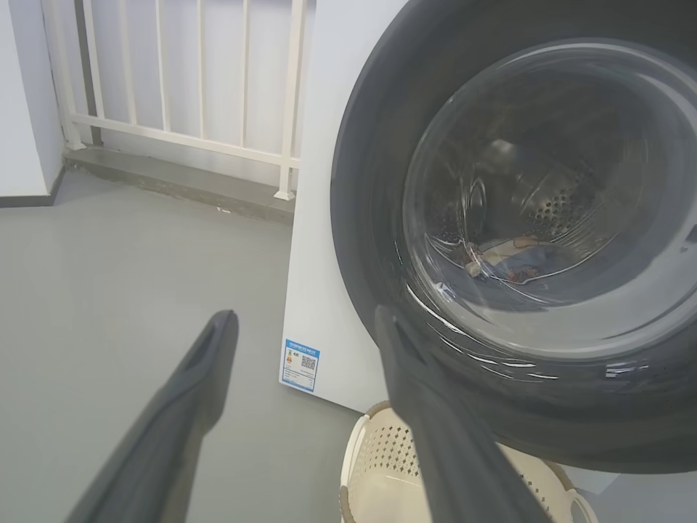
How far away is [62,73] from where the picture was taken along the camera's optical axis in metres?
1.355

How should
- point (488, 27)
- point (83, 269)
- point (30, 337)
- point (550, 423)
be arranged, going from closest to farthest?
point (488, 27), point (550, 423), point (30, 337), point (83, 269)

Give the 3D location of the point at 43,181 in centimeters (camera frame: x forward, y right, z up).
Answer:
(119.9, -111.4, 29.9)

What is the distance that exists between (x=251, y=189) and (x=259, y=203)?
137mm

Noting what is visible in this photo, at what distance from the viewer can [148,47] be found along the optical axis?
1282 millimetres

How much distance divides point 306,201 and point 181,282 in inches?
24.85

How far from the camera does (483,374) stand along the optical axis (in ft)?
1.635

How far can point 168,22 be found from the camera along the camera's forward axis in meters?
1.226

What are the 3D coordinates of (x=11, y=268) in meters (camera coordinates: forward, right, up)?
(0.882, -0.933, -0.016)

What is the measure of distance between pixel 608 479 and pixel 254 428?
0.594 meters

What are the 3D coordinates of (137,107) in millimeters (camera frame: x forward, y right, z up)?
(1405, -865, 638)

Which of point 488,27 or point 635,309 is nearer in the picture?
point 488,27

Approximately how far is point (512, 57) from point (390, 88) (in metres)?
0.124

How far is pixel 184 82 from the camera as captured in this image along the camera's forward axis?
1.314 metres

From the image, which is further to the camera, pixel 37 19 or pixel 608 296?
pixel 37 19

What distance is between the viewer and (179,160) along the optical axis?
1550 millimetres

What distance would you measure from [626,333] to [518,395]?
158mm

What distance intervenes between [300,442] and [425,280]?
359mm

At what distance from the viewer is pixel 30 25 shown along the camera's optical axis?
1098 millimetres

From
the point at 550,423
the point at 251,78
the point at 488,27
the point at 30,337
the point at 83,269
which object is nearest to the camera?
the point at 488,27

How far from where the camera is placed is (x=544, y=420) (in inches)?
18.08

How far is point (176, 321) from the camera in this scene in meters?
0.818
